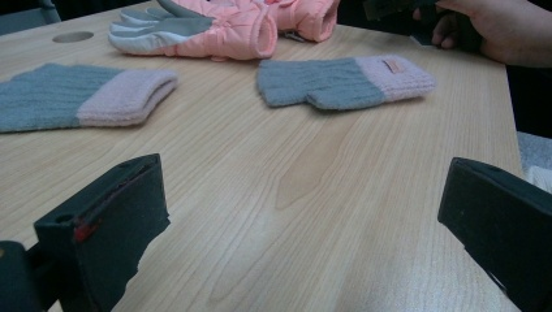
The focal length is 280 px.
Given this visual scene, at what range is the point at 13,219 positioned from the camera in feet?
0.50

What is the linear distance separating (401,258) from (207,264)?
0.309ft

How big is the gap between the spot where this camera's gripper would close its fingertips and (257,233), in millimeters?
52

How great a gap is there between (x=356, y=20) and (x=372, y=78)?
261mm

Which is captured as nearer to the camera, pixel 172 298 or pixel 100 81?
pixel 172 298

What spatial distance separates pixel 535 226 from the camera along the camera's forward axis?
0.06 metres

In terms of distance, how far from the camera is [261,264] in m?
0.14

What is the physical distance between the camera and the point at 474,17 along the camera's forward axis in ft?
1.04

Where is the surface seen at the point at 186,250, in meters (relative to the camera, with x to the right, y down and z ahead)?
(-0.044, 0.047, 0.140)

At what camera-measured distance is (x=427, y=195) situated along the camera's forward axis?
17.0 centimetres

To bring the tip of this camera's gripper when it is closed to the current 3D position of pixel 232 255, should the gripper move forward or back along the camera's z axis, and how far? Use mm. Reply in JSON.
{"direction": "forward", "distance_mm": 24}

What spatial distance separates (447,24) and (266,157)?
0.33m

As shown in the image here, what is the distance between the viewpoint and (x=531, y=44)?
311 mm

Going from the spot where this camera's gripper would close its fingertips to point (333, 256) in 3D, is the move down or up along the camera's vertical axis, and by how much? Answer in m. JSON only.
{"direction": "down", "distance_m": 0.042}

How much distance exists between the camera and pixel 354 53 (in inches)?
13.75

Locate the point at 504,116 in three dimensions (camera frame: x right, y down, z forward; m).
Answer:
(0.197, -0.035, 0.242)

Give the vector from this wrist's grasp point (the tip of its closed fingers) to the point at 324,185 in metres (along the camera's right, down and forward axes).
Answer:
(0.021, 0.011, 0.062)

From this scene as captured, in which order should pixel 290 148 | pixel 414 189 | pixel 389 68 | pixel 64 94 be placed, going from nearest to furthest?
pixel 414 189, pixel 290 148, pixel 64 94, pixel 389 68

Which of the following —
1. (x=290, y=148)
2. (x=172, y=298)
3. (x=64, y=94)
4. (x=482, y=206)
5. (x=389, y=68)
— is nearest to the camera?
(x=482, y=206)

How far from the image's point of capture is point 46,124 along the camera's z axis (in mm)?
214

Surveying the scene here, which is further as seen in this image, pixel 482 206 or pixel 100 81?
pixel 100 81

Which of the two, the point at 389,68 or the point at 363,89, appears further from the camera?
the point at 389,68

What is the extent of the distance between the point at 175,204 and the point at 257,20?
22.2cm

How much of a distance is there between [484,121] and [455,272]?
162 millimetres

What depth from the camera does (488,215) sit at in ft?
0.24

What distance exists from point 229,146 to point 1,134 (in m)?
0.17

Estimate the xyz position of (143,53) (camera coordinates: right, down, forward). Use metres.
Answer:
(-0.153, -0.119, 0.325)
